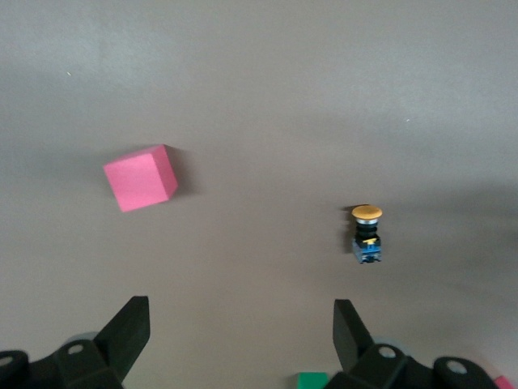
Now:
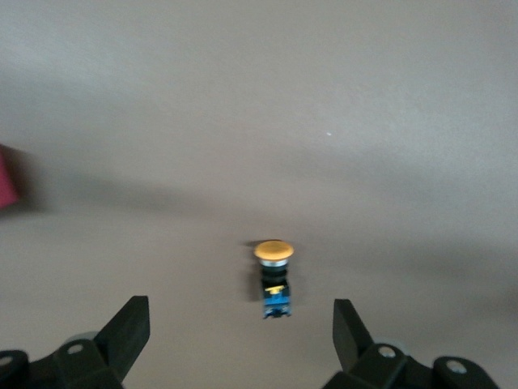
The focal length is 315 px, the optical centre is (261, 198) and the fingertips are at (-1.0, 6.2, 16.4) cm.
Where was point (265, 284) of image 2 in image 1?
[361, 238]
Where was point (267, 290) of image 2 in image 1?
[364, 242]
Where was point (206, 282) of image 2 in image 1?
[313, 240]
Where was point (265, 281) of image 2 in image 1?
[361, 236]
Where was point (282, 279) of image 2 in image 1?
[374, 234]
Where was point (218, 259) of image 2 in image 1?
[321, 222]
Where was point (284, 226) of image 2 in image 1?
[372, 194]
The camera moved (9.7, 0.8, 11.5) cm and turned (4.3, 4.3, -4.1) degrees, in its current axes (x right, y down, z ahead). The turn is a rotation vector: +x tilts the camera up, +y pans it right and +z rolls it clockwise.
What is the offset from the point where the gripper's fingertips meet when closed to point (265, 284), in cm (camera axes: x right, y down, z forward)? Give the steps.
Match in image 1: (361, 238)
Lens distortion: small
Corrected for the turn = (361, 238) rotated by (-4.3, -4.3, 4.1) degrees = (333, 267)
Shift in x = 333 - 265 = 68 px
Pixels from centre = 333 - 261 = 72 px
Depth = (focal length * move right - pixels from centre * move ahead) / shift = (315 * 9.7 - 72 * 11.5) / 68 = (3055.5 - 828) / 68 = 2227.5 / 68 = 32.8 cm
Right of the camera ≈ 0.5 cm
Down from the camera ≈ 9.1 cm
From the fingertips = (right, down, depth) - fingertips = (0.5, 9.1, 32.8) - (-1.0, 6.2, 16.4) = (1.5, 2.9, 16.4) cm
Would closing now pinch that exact spot? no
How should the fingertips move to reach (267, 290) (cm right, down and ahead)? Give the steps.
Match in image 1: (364, 242)
Lens distortion: small
Corrected for the turn = (364, 242) rotated by (-4.3, -4.3, 4.1) degrees = (335, 272)
Shift in x = 335 - 267 = 68 px
Pixels from centre = 335 - 261 = 74 px
Depth = (focal length * move right - pixels from centre * move ahead) / shift = (315 * 9.7 - 74 * 11.5) / 68 = (3055.5 - 851) / 68 = 2204.5 / 68 = 32.4 cm
Right of the camera = (x - centre x) * depth / focal length = (267 - 261) * 32.4 / 315 = 0.6 cm
Down from the camera = (y - centre y) * depth / focal length = (290 - 198) * 32.4 / 315 = 9.5 cm
From the fingertips = (right, down, depth) - fingertips = (0.6, 9.5, 32.4) - (-1.0, 6.2, 16.4) = (1.6, 3.3, 16.0) cm
Would closing now pinch that exact spot? no
